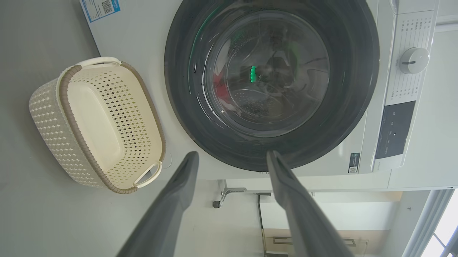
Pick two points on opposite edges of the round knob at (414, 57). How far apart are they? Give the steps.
Real size ≈ 5.4 cm
Edge pixels: (414, 47), (414, 74)
Size in the image = 74 - 47 = 27 px
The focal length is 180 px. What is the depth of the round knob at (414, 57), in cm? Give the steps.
Distance = focal length × real size / size in the image = 180 × 5.4 / 27 = 36.0 cm
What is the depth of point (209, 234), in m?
1.17
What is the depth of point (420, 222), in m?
1.83
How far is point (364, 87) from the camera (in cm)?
35.5
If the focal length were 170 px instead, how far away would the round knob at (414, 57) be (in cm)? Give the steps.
Distance = focal length × real size / size in the image = 170 × 5.4 / 27 = 34.0 cm
